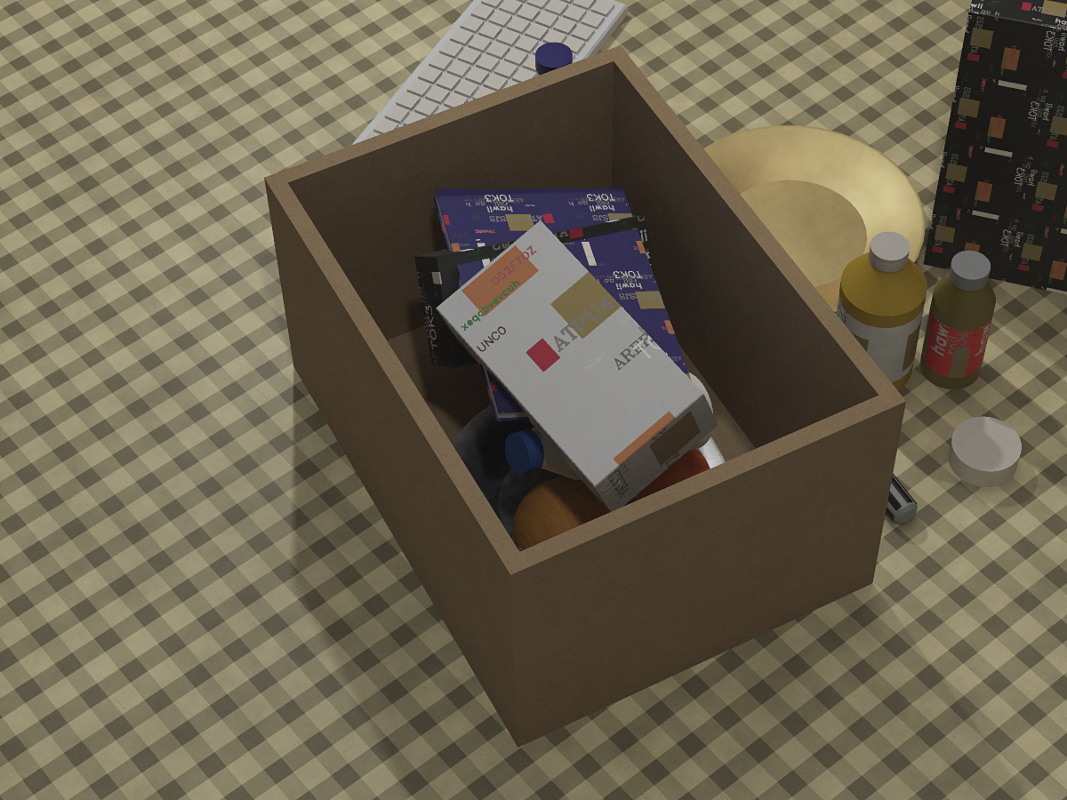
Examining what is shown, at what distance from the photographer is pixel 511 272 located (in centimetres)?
157.0

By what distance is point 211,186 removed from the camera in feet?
6.41

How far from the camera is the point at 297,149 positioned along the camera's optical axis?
197.9 centimetres

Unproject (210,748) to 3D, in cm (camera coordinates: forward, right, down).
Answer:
(160.5, -23.2, 25.0)

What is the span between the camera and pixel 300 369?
1801mm

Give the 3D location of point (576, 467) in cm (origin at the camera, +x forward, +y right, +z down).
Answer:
(150.9, 2.9, 4.5)

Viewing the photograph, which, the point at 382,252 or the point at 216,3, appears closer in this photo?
the point at 382,252

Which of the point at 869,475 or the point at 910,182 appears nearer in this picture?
the point at 869,475

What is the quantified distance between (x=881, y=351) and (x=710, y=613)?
28.6cm

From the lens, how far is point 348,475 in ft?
5.76

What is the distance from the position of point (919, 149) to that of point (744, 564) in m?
0.56

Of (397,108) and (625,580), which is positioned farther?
(397,108)

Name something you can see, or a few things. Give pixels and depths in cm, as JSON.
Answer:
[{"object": "cap", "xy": [984, 452], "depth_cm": 173.4}, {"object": "box", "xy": [578, 366], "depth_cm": 153.2}]

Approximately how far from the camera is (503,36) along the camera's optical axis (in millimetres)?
2042

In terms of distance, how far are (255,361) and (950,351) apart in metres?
0.56

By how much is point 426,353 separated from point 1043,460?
500 mm

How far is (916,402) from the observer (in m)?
1.79

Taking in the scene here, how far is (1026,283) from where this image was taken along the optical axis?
1863 mm
